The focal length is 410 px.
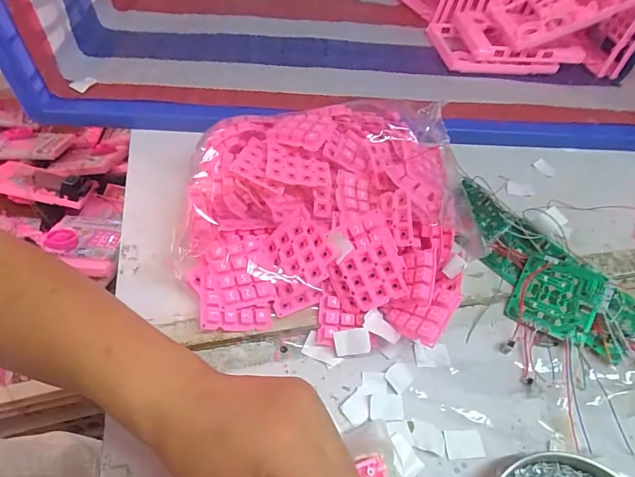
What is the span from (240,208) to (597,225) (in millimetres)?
394

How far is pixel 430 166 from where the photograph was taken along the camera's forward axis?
1.278 feet

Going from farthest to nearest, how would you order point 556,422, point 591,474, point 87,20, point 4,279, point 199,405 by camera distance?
point 87,20, point 556,422, point 591,474, point 4,279, point 199,405

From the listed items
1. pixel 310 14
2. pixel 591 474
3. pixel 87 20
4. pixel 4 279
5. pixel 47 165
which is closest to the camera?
pixel 4 279

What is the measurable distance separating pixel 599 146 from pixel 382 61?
31.7 cm

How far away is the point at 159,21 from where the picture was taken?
635mm

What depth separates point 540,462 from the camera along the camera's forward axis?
0.30m

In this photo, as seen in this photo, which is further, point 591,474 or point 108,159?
point 108,159

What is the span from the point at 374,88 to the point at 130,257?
398 millimetres

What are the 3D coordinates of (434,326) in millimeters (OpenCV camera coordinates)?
(91, 69, 318)

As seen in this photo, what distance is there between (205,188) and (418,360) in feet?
0.78

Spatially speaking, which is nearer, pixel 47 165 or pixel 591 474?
pixel 591 474

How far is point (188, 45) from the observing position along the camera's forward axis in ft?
2.00

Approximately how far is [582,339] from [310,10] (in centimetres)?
62.5

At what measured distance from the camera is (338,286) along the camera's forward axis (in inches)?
13.95

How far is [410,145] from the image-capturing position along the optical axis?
1.277ft

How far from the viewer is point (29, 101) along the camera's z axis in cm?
47.3

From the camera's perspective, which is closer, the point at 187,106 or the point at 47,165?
the point at 187,106

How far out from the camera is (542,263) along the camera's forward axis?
15.62 inches

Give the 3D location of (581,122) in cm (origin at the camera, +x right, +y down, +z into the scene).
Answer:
(35.3, -15.6, 54.6)

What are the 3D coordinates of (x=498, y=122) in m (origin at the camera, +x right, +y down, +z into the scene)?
(0.239, -0.152, 0.537)

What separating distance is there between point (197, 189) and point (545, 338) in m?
0.34

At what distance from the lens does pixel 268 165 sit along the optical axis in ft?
1.21
